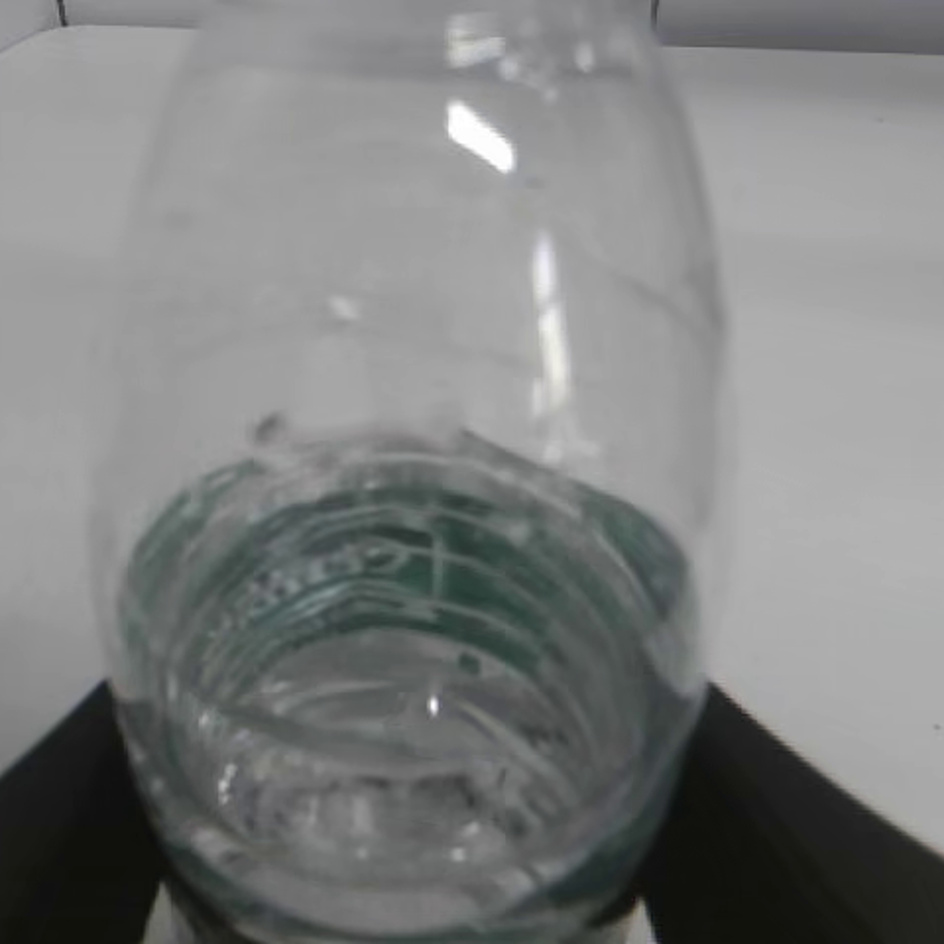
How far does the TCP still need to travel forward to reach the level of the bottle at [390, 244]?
10.6 in
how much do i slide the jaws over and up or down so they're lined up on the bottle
left by 0.0 in, then up by 0.5 in
